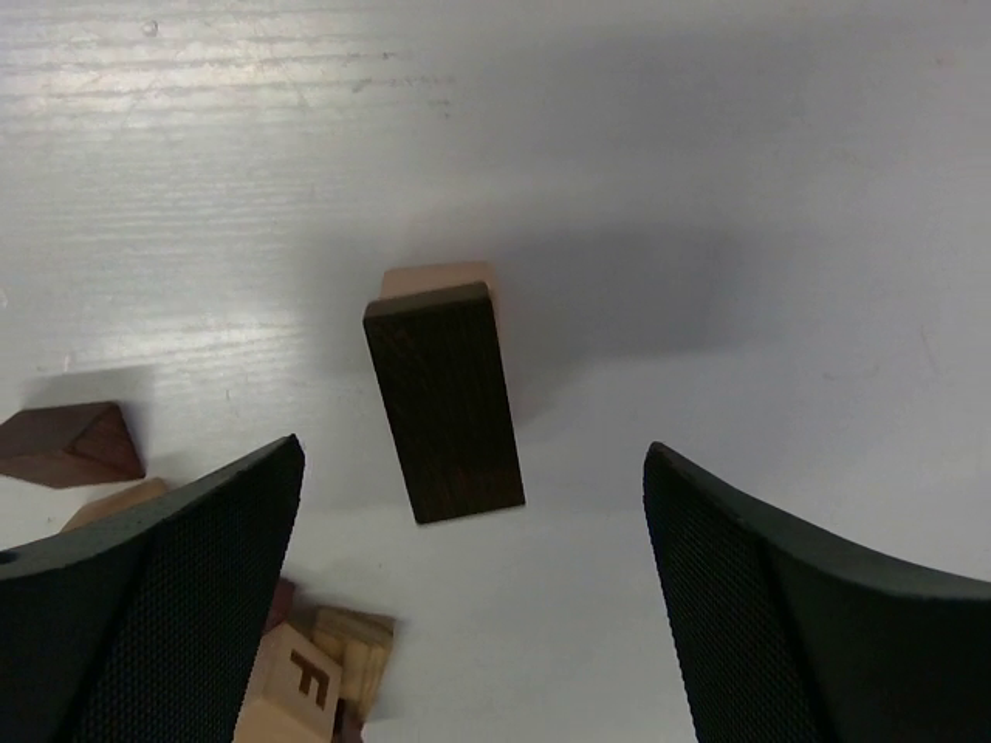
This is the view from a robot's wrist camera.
distance, fingertips to the brown wedge at (70, 445) = 11.0 cm.
sideways offset of the tower at (443, 398) from fingertips = Left 0.6 cm.
the tan lettered block at (304, 681) L/R = Left.
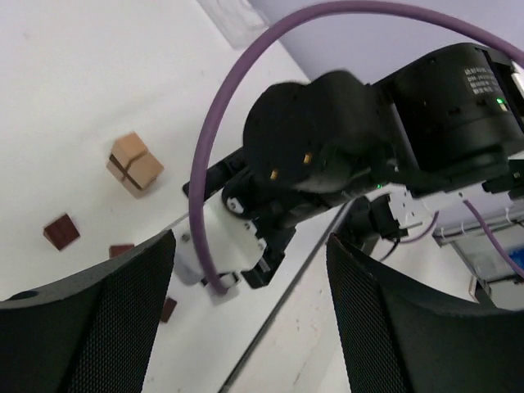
distance, fingertips to the dark block at (60, 231) = 32.6 cm.
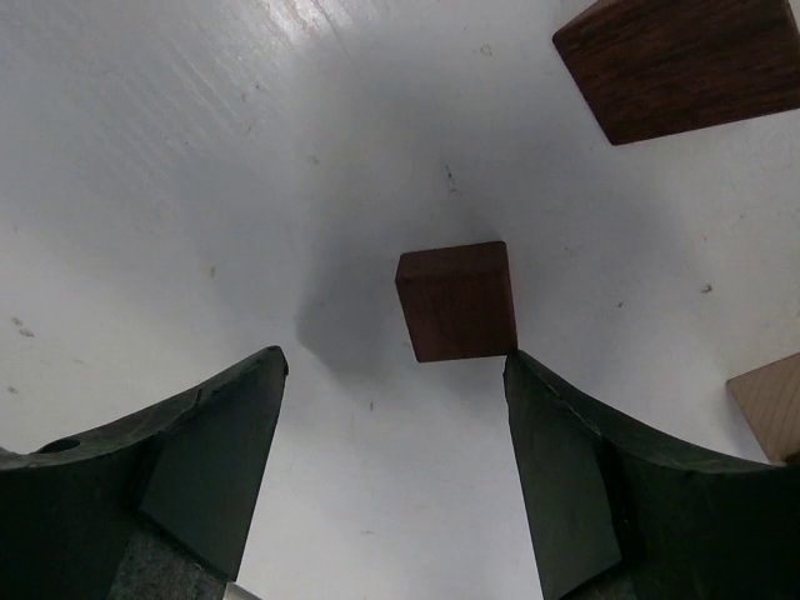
distance, fingertips to the tan block at (769, 406) = 11.0 cm.
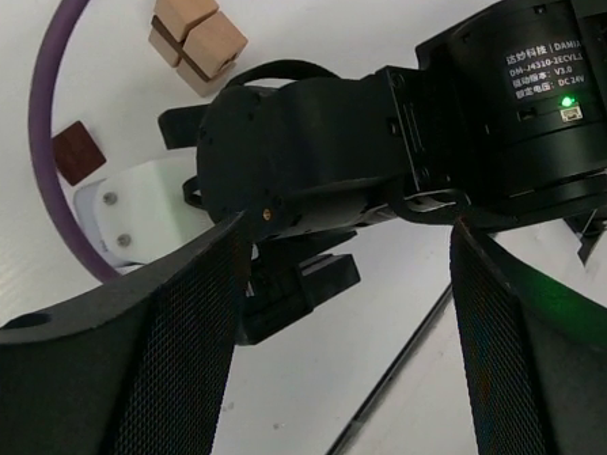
distance, fingertips to the lone brown cube at (76, 152) = 29.1 cm.
